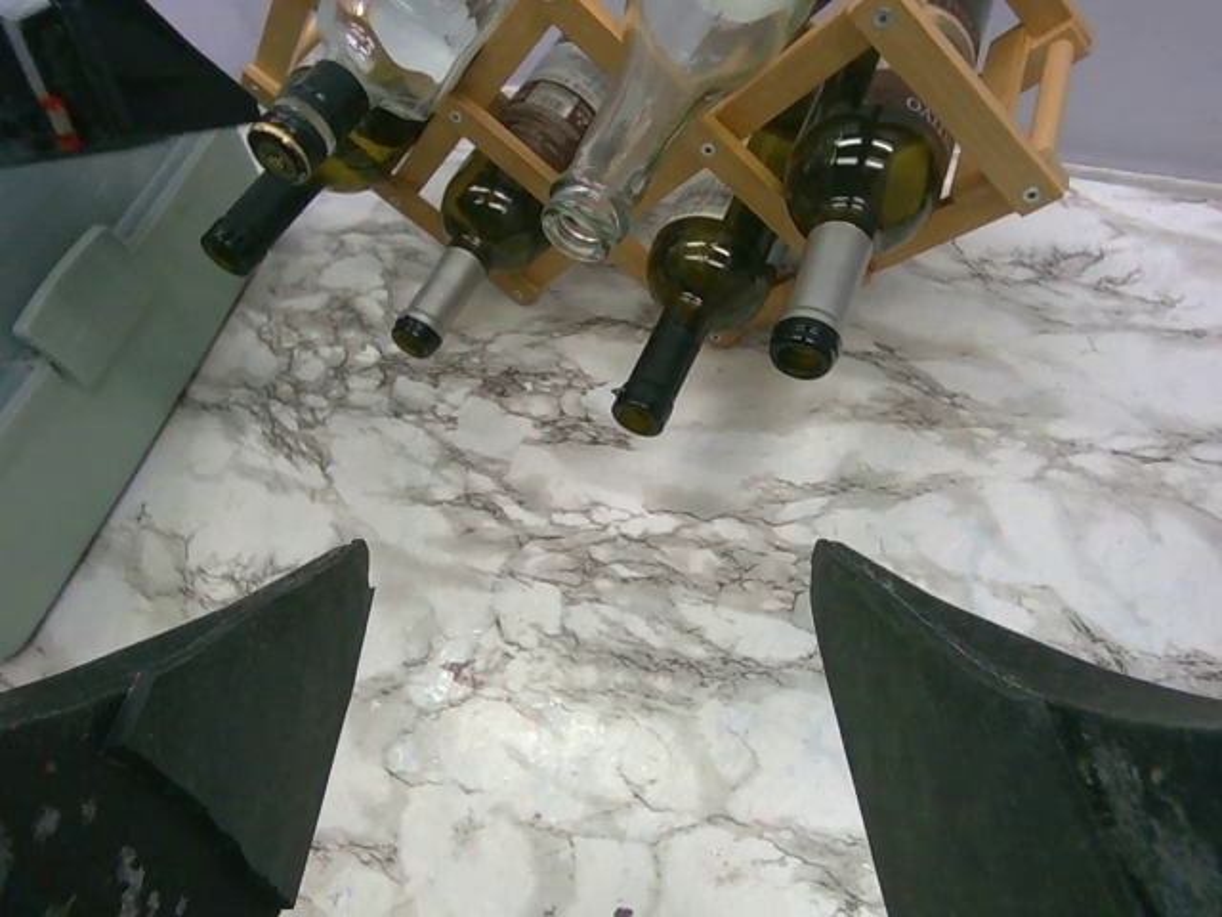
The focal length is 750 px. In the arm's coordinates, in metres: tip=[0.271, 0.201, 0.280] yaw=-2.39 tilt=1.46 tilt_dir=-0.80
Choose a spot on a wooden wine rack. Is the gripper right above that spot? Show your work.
Wooden wine rack: pixel (1012, 172)
Spot straight below the gripper: (686, 802)
Offset right in the image ~ 0.168 m
Offset up in the image ~ 0.219 m
Image right, in the arm's axes = (cos(yaw), sin(yaw)) = (cos(-2.39), sin(-2.39)) = (-0.731, -0.683)
Image up, in the arm's axes = (-sin(yaw), cos(yaw)) = (0.683, -0.731)
Move = offset right * image right + offset up * image up = 0.168 * (-0.731, -0.683) + 0.219 * (0.683, -0.731) = (0.027, -0.275) m
Goal = tip + move = (0.271, 0.201) + (0.027, -0.275) = (0.298, -0.074) m
Length of the move = sqrt(0.027**2 + (-0.275)**2) = 0.276 m
Lined up (within 0.02 m)? 0.276 >= 0.02, so no
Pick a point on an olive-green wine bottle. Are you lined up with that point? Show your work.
Olive-green wine bottle: pixel (715, 276)
Spot straight below the gripper: (686, 802)
Offset right in the image ~ 0.038 m
Offset up in the image ~ 0.248 m
Image right, in the arm's axes = (cos(yaw), sin(yaw)) = (cos(-2.39), sin(-2.39)) = (-0.731, -0.683)
Image up, in the arm's axes = (-sin(yaw), cos(yaw)) = (0.683, -0.731)
Move = offset right * image right + offset up * image up = 0.038 * (-0.731, -0.683) + 0.248 * (0.683, -0.731) = (0.142, -0.207) m
Goal = tip + move = (0.271, 0.201) + (0.142, -0.207) = (0.413, -0.006) m
Length of the move = sqrt(0.142**2 + (-0.207)**2) = 0.251 m
Lined up (within 0.02 m)? 0.251 >= 0.02, so no
